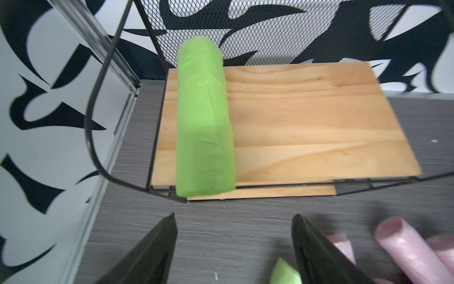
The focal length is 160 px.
Prompt: Going to the labelled pink roll near (398, 237) after the green roll near (205, 152), would the gripper head left or right?
Response: right

Prompt: Suppose a radar at the camera lens pinged once. Would the echo off the green roll near (205, 152) arrive before the echo off the labelled pink roll near (398, 237)?
Response: yes

Prompt: To drop the labelled pink roll near (398, 237) out of the shot soonest, which way should the camera pan, left or right?
Response: left

Prompt: If the green roll near (205, 152) is ranked as more distant from the camera than the labelled pink roll near (398, 237), is that ranking correct or wrong?
Response: wrong

